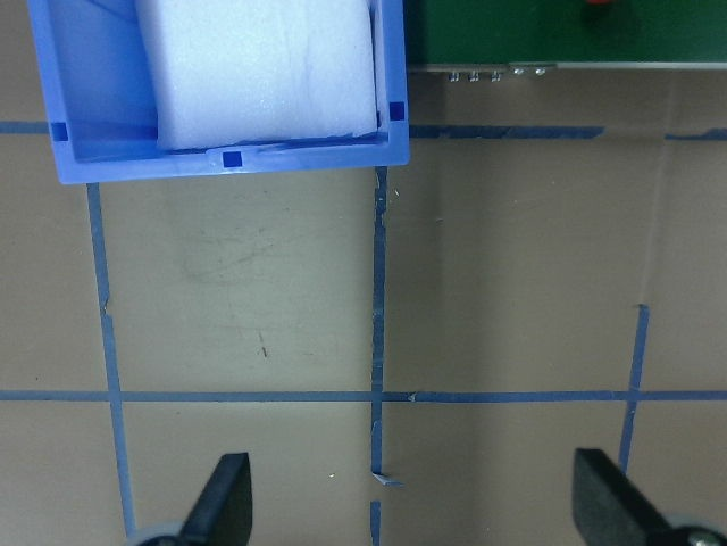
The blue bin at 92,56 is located 31 centimeters from the end effector's fingertips.
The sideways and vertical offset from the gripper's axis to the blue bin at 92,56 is 18 centimeters to the left and 17 centimeters up.
